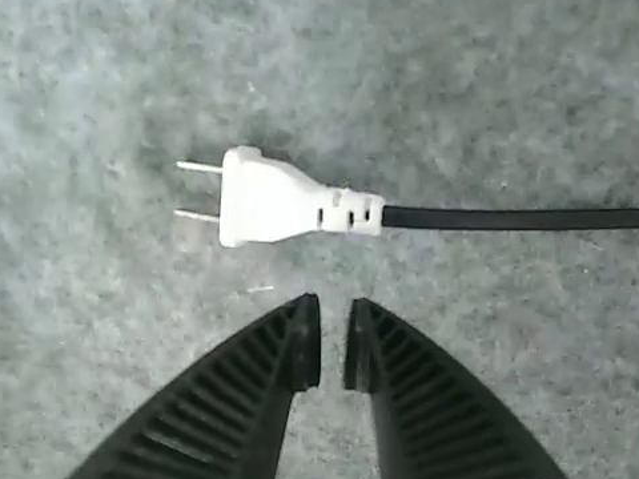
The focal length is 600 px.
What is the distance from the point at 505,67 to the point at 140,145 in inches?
3.77

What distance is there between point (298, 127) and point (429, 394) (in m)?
0.08

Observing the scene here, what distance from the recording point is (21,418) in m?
0.19

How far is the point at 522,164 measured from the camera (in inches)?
5.93

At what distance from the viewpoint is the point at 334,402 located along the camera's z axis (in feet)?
0.58

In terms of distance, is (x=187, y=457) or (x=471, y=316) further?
(x=471, y=316)

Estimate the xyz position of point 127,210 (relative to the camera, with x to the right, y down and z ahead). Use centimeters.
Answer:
(-5.2, -0.8, 16.7)

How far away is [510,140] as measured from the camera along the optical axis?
149 millimetres

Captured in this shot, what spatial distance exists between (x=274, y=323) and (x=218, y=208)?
55mm

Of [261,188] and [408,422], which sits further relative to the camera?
[261,188]

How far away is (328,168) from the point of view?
0.515 feet

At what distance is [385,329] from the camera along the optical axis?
0.388ft

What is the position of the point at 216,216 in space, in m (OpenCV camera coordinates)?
(-0.028, -0.006, 0.164)

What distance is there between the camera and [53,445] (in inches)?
7.56

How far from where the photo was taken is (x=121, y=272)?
173 mm

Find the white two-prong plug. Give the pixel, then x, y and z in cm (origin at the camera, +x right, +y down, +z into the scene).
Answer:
(268, 200), at (-1.2, -1.0, 14.8)

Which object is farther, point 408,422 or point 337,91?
point 337,91

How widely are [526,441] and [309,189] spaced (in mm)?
79
